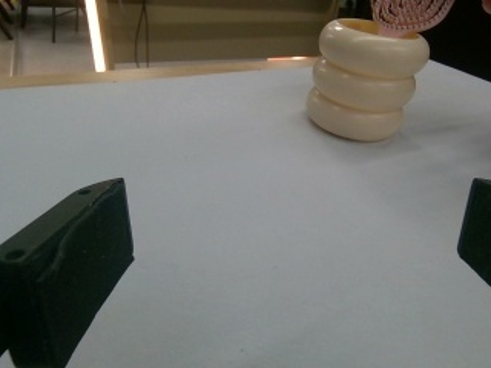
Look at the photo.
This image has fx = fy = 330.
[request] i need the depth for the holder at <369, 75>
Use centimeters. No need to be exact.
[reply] The camera is 30 centimeters from the holder at <369, 75>.
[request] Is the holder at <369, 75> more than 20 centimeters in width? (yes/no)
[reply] no
